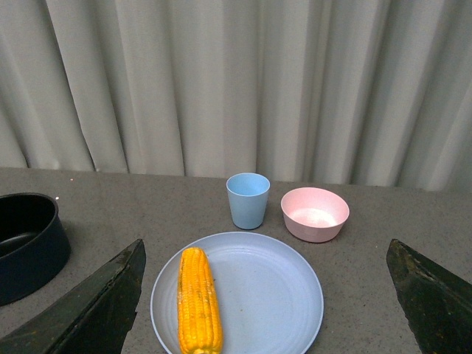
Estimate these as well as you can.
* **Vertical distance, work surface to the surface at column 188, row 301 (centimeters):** 5.1
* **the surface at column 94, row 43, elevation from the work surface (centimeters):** 29.6
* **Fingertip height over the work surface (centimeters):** 28.5
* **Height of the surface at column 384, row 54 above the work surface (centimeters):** 27.4
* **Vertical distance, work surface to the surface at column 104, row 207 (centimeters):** 0.0
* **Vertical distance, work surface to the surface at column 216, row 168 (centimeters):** 2.4
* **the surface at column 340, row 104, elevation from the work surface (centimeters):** 17.9
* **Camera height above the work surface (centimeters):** 35.6
